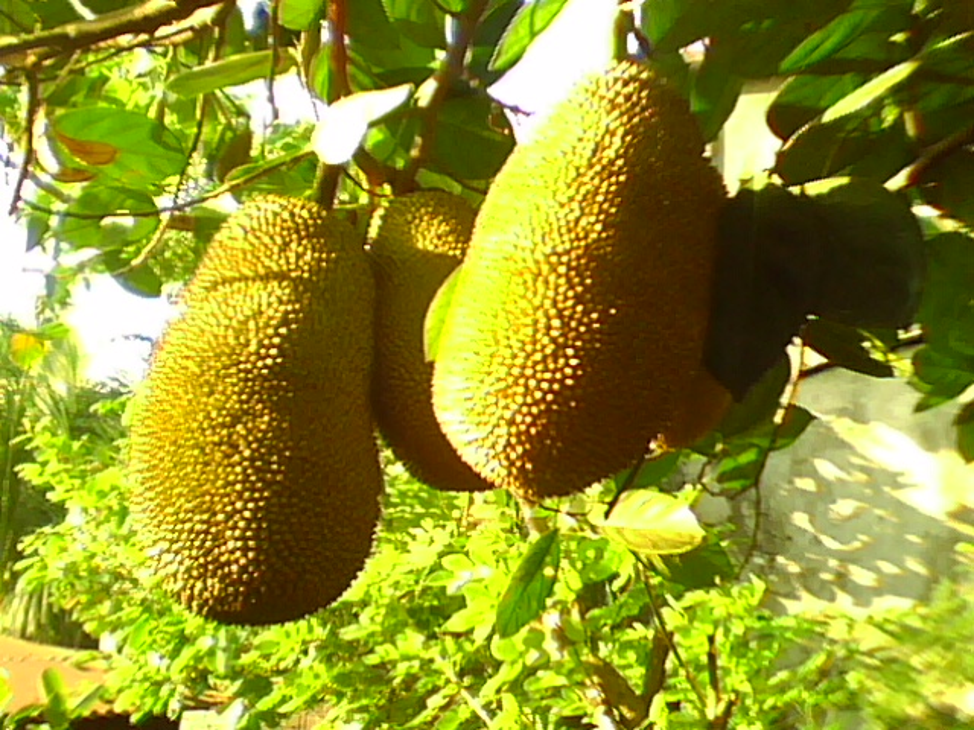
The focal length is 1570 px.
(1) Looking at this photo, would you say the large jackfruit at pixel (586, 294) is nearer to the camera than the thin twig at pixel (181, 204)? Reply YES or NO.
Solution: YES
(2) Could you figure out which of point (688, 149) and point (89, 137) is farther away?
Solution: point (89, 137)
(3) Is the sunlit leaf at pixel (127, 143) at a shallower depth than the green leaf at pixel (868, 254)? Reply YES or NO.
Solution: NO
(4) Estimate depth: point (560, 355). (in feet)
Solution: 4.0
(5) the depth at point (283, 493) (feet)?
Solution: 4.5
